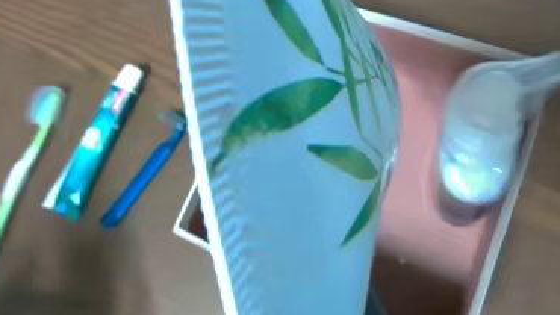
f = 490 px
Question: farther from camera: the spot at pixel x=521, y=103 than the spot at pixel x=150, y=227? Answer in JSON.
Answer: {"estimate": false}

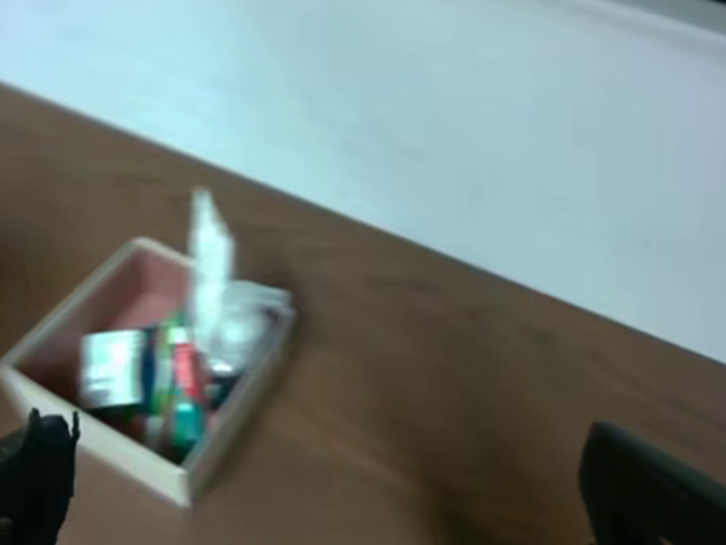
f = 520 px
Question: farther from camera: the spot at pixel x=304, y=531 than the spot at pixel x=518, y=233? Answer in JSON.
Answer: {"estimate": false}

